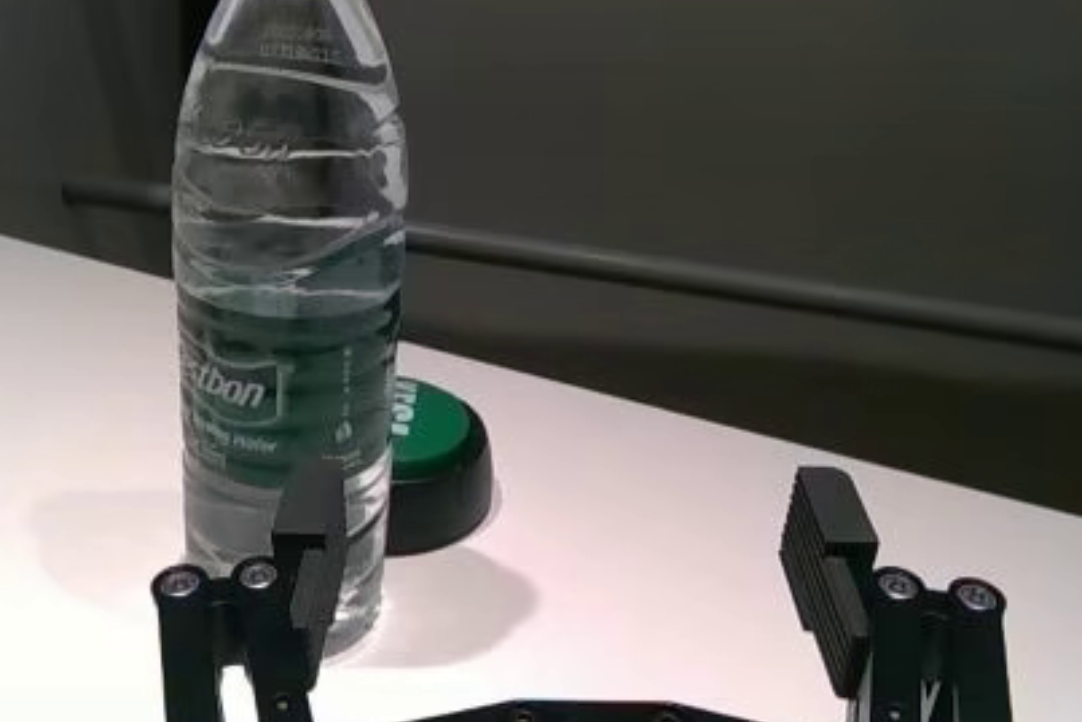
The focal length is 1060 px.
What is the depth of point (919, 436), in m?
0.943
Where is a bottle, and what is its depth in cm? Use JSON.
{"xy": [293, 245], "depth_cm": 25.3}
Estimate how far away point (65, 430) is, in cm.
42.2
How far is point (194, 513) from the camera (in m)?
0.300
